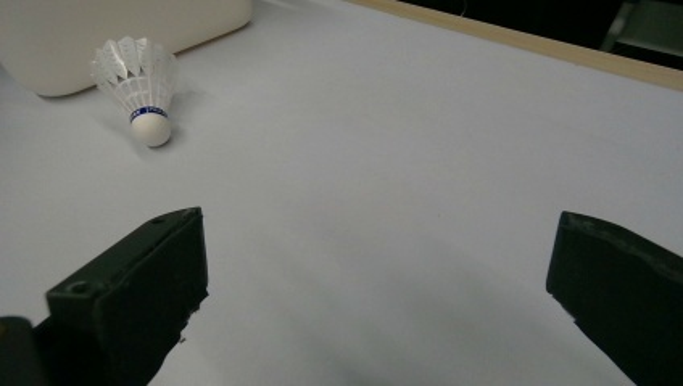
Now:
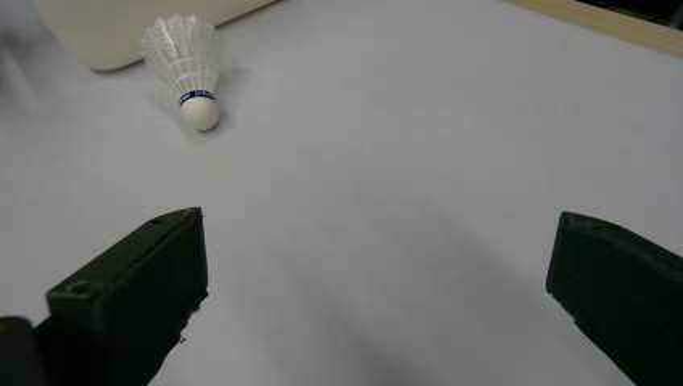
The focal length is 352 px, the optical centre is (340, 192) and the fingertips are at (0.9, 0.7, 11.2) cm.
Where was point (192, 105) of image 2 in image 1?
[142, 121]
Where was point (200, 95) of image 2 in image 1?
[151, 111]
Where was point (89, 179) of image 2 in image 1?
[32, 198]
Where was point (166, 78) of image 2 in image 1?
[117, 97]
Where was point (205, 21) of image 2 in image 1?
[156, 44]
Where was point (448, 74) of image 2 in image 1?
[398, 90]
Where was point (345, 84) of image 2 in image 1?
[299, 101]
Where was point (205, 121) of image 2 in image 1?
[156, 137]
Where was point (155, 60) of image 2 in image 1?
[105, 80]
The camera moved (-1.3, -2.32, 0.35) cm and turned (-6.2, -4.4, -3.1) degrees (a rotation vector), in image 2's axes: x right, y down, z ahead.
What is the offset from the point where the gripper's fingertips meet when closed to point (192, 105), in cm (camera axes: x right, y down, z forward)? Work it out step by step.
Match in image 1: (142, 121)
Lens distortion: small
With the camera's turn undone = (142, 121) rotated by (6.2, 4.4, 3.1) degrees = (176, 74)
Disparity in y = 74 - 105 = -31 px
Pixels from centre = 74 - 192 = -118 px
Depth = (focal length × move down - pixels from centre × move ahead) / disparity = (352 × (-2.32) - (-118) × 0.35) / (-31) = (-816.64 - (-41.3)) / (-31) = -775.34 / (-31) = 25.0 cm
Right of the camera ≈ -10.7 cm
Down from the camera ≈ -6.2 cm
Offset = (right, down, depth) - fingertips = (-10.7, -6.2, 25.0) - (0.9, 0.7, 11.2) = (-11.6, -6.9, 13.8) cm
Would the fingertips close on that exact spot? no
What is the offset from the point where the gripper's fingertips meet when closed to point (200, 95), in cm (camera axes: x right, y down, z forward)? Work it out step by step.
Match in image 1: (151, 111)
Lens distortion: small
With the camera's turn undone = (151, 111) rotated by (6.2, 4.4, 3.1) degrees = (185, 64)
Disparity in y = 64 - 95 = -31 px
Pixels from centre = 64 - 192 = -128 px
Depth = (focal length × move down - pixels from centre × move ahead) / disparity = (352 × (-2.32) - (-128) × 0.35) / (-31) = (-816.64 - (-44.8)) / (-31) = -771.84 / (-31) = 24.9 cm
Right of the camera = (x - centre x) × depth / focal length = (200 - 340) × 24.9 / 352 = -9.9 cm
Down from the camera = (y - centre y) × depth / focal length = (95 - 192) × 24.9 / 352 = -6.9 cm
Offset = (right, down, depth) - fingertips = (-9.9, -6.9, 24.9) - (0.9, 0.7, 11.2) = (-10.8, -7.6, 13.7) cm
Would the fingertips close on that exact spot? no
